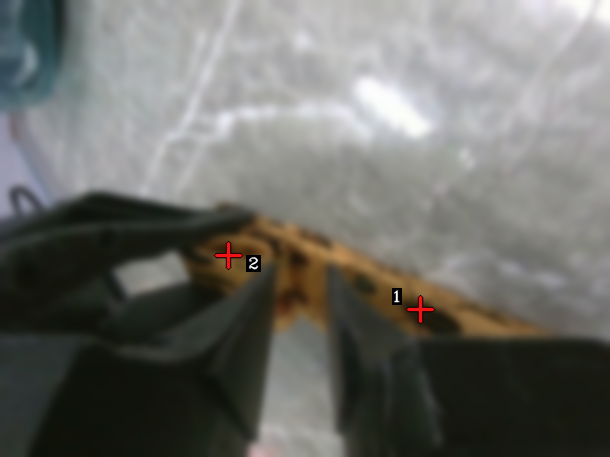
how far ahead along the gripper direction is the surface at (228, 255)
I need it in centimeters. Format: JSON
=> {"result_cm": 2.1}
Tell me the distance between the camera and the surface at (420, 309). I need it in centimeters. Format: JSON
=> {"result_cm": 13.3}
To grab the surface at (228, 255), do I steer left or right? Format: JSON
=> {"result": "left"}
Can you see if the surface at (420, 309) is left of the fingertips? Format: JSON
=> {"result": false}
